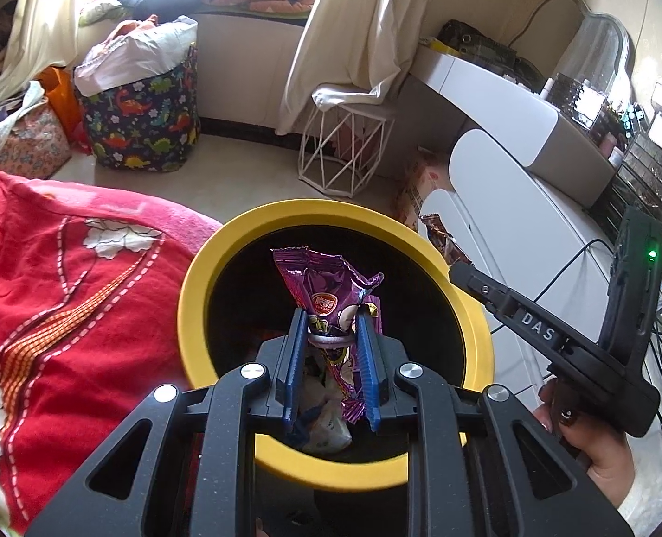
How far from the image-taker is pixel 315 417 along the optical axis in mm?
328

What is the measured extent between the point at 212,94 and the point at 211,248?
127.7cm

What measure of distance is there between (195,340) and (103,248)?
13.2 cm

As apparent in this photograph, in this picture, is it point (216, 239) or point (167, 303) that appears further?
point (216, 239)

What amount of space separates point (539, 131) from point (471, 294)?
44.4 centimetres

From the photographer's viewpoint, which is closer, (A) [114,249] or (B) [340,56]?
(A) [114,249]

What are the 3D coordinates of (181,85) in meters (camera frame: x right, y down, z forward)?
(-0.563, -0.678, 0.798)

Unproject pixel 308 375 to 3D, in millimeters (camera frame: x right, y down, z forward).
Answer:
(-31, 152, 385)

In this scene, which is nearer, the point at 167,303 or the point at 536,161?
the point at 167,303

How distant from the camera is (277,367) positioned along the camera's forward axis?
0.085 m

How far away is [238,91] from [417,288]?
1.278 meters

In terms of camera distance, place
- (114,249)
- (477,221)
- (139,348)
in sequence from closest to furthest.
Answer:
(139,348), (114,249), (477,221)

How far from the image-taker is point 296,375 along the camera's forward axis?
8.4cm

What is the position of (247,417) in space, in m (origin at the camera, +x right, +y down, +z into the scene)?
(-0.021, 0.038, 0.063)

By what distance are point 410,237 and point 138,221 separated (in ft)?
0.924

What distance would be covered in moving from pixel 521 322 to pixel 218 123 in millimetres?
1476

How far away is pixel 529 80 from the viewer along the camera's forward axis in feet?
2.606

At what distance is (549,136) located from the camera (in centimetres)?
36.2

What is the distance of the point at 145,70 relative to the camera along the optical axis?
0.621 m

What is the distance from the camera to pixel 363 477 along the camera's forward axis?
0.136 meters

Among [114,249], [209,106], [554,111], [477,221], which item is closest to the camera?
[114,249]

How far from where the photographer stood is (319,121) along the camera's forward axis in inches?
43.39

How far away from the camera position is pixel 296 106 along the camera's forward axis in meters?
1.028
